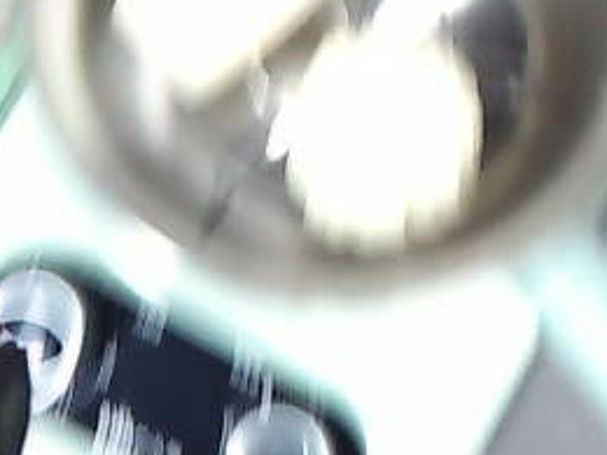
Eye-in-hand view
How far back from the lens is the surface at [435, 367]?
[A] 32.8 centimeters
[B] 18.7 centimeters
A
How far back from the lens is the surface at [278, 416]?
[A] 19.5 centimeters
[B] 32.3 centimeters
B
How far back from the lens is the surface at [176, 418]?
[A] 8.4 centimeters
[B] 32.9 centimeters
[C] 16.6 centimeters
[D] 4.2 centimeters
B
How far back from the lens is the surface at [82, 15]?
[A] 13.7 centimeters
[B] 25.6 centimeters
B
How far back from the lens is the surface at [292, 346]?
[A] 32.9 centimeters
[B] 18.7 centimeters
A
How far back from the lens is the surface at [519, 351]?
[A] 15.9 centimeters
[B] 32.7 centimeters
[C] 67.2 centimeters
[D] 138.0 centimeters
B
